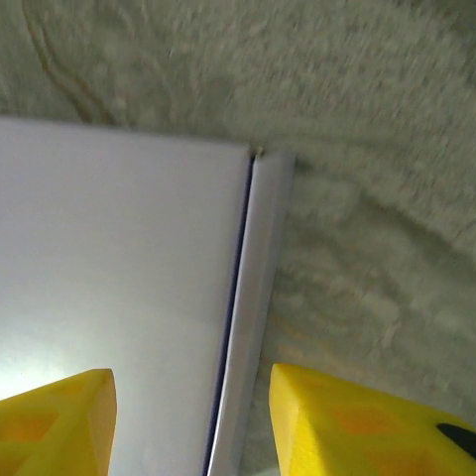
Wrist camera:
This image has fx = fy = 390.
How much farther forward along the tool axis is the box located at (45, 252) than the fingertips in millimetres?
84
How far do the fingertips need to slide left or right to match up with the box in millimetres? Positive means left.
65
